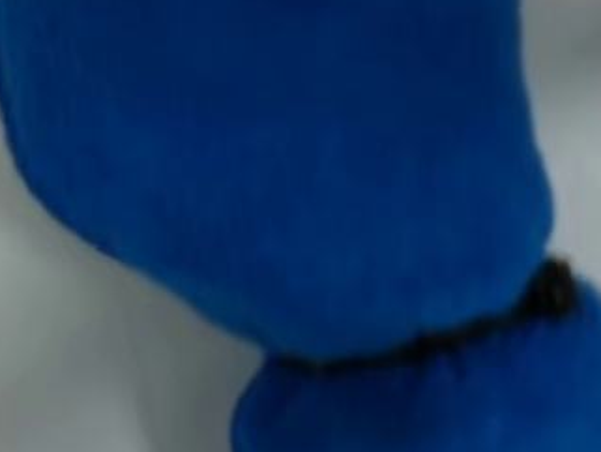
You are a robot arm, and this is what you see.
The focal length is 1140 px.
**Question:** Say the depth of pixel (276, 252).
**Answer:** 15.1 cm.

**Question:** From the camera, how far is pixel (249, 45)?
**Answer:** 14.6 cm.

**Question:** Could you work out the distance between pixel (249, 45) and pixel (568, 374)?
**Answer:** 6.3 cm.

**Question:** Less than 7.1 cm from the camera: is that where pixel (236, 241) is? Answer yes or no.
**Answer:** No.

**Question:** What is the distance between the camera and pixel (525, 147)?
**Answer:** 15.2 cm.

